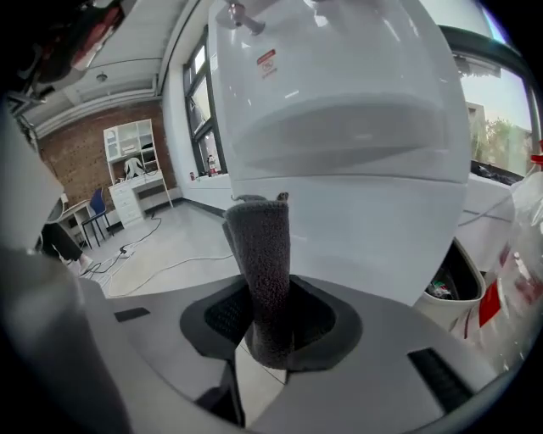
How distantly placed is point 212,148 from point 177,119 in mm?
924

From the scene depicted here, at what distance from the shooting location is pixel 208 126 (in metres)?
1.34

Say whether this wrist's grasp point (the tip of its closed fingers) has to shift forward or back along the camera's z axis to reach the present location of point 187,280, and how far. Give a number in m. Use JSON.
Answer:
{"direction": "forward", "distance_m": 0.392}

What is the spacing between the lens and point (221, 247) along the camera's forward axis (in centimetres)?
73.0

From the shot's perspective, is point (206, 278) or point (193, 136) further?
point (193, 136)

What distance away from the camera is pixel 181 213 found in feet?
5.41

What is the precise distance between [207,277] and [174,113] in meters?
2.49

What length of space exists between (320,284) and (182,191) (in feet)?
9.55

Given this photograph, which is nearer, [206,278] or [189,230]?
[206,278]

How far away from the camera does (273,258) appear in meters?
0.08

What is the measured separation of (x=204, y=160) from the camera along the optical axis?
6.192ft

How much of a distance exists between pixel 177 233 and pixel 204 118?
168.9 centimetres

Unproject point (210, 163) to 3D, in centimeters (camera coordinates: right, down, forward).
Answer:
(-61.6, -51.5, 117.9)

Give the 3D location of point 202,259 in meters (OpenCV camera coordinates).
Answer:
(-0.384, 0.256, 0.639)

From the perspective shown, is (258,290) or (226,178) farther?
(226,178)

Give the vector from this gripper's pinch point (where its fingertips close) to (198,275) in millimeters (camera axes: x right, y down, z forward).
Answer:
(-340, 244, 423)

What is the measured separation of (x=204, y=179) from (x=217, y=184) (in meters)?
0.29

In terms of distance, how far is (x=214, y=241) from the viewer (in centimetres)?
81.6

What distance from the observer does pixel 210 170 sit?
3.934 ft

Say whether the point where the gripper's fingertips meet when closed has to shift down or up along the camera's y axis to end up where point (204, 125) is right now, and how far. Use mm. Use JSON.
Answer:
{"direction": "up", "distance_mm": 1229}

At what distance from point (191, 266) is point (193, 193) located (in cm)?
144.7

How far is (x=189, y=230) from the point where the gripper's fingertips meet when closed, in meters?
1.17

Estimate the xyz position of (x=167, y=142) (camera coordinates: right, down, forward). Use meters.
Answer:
(-2.238, -1.532, 2.094)

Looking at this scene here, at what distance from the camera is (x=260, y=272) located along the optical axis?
7.7 centimetres

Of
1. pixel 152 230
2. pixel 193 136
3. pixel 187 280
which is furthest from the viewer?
pixel 193 136

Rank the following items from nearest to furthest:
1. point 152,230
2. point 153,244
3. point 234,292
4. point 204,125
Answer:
point 234,292, point 153,244, point 152,230, point 204,125

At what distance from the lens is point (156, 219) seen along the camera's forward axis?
5.096 feet
